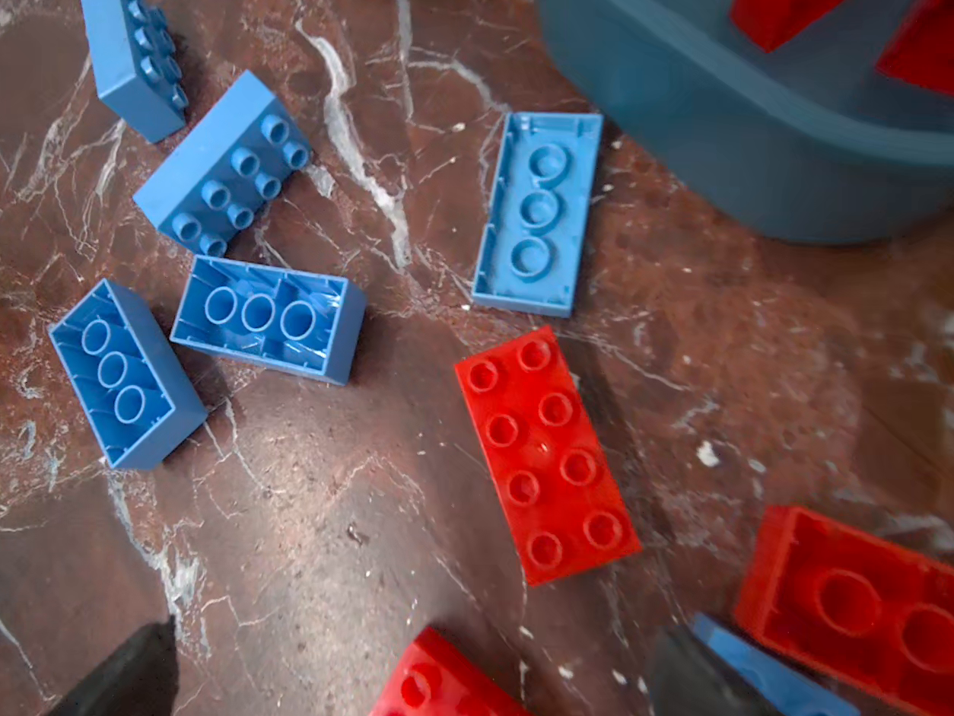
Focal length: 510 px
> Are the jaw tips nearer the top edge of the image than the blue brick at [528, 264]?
no
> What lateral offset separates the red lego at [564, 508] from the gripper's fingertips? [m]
right by 0.046m
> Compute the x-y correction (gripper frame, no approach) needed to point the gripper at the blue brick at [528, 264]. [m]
right by 0.043m, up by 0.036m
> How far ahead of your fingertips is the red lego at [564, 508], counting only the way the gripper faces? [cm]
about 4.8cm
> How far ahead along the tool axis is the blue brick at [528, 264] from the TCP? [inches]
about 4.1in
